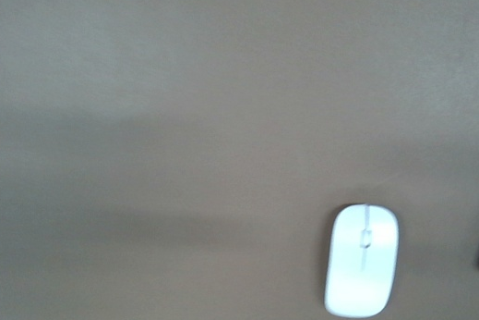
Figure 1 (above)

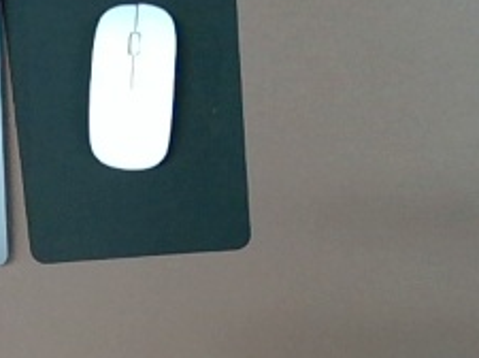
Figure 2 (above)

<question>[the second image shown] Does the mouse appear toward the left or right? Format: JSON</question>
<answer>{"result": "left"}</answer>
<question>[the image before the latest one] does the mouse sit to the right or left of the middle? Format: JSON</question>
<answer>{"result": "right"}</answer>
